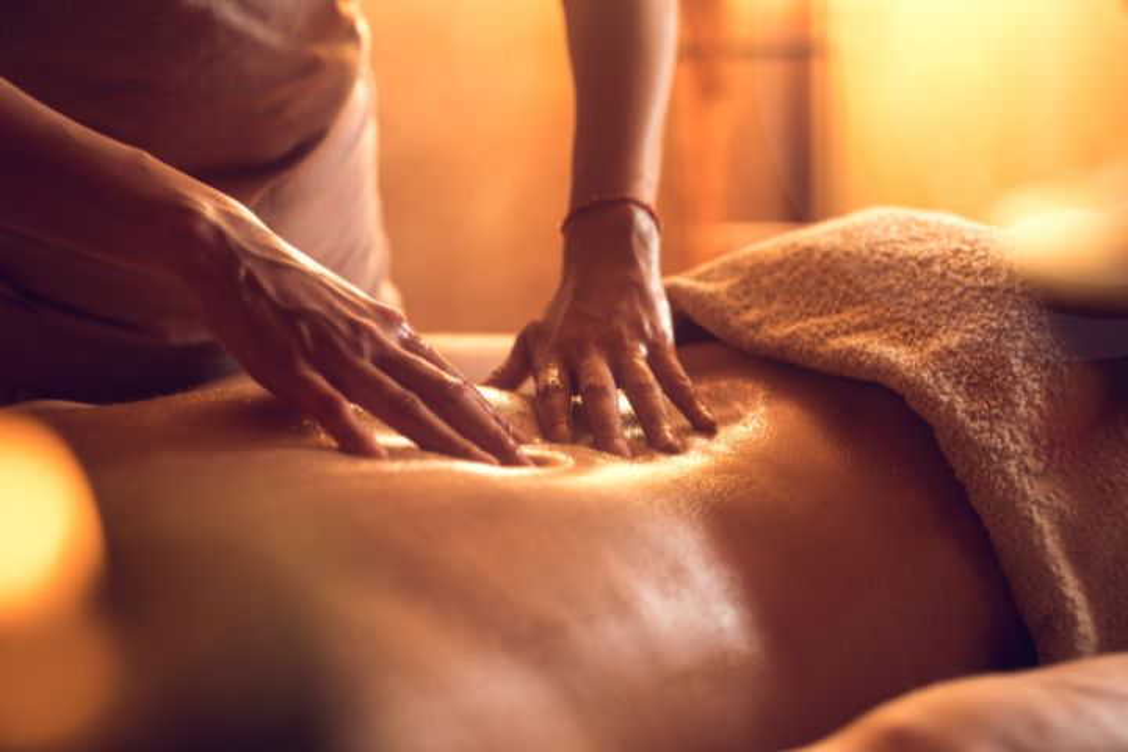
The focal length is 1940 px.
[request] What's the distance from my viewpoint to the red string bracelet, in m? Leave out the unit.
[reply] 1.23
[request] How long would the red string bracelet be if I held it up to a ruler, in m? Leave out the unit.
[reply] 0.06
